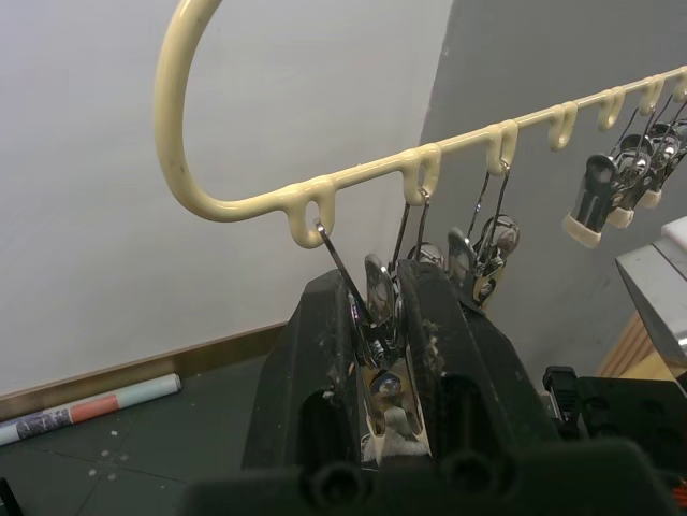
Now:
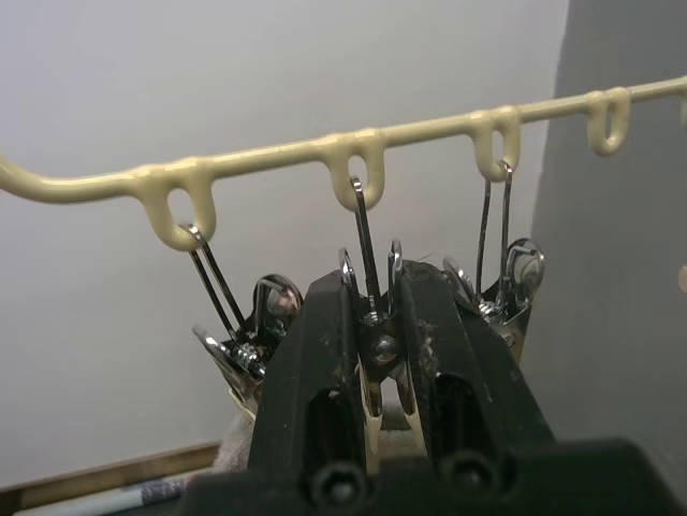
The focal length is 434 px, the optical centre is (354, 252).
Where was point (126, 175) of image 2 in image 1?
moved
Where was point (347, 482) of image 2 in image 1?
on the gripper
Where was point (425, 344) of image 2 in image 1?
on the gripper
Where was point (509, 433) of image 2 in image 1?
on the gripper
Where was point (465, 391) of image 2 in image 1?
on the gripper
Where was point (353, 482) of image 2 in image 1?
on the gripper
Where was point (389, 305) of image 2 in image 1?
on the gripper
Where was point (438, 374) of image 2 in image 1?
on the gripper
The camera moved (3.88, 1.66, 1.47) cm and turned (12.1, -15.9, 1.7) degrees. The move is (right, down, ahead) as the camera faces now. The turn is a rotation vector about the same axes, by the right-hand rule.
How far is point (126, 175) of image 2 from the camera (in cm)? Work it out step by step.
In image 1: it moved, so can't triangulate
Depth by eye ~ 10.6 cm
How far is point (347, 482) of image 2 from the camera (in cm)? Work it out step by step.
In image 1: it moves with the camera, so can't triangulate
Depth by eye ~ 5.5 cm
